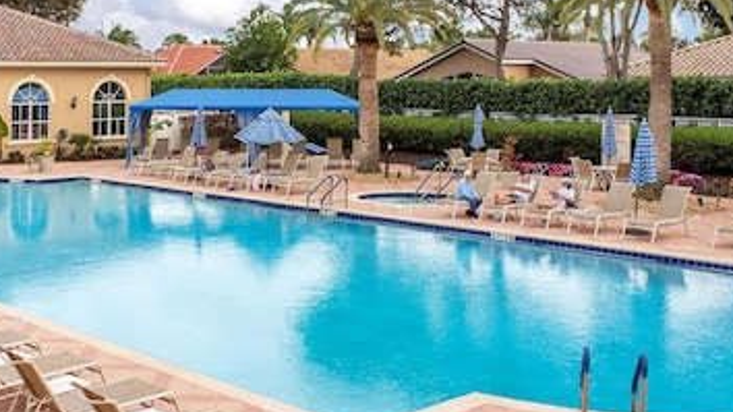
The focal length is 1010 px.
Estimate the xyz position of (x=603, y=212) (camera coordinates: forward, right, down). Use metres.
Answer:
(18.76, 4.27, 0.11)

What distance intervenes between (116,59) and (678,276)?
22295 mm

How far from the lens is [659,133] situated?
22.4 metres

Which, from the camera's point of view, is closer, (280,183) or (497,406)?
(497,406)

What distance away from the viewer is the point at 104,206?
23.0 metres

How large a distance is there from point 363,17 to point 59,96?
1097 cm

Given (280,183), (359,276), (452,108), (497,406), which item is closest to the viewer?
(497,406)

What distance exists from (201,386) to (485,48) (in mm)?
36904

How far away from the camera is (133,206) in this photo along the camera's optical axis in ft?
75.9

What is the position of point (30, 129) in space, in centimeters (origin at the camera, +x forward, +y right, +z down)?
(3144, -1068, -244)

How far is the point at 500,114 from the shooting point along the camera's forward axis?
33325 mm

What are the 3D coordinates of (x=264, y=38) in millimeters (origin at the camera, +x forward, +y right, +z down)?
(51015, -5194, -8494)

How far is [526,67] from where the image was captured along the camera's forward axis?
4443 cm

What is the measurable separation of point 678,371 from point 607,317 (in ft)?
7.52

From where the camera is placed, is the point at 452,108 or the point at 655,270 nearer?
the point at 655,270

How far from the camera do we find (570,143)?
96.2 ft

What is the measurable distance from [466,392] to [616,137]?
16978 millimetres

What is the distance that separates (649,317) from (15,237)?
37.7 ft

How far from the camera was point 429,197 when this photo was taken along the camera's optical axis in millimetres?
24218

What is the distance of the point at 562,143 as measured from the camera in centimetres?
2953

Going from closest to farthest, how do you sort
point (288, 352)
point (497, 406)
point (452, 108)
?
1. point (497, 406)
2. point (288, 352)
3. point (452, 108)

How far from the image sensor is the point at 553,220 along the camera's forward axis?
776 inches

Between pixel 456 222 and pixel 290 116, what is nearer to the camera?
pixel 456 222
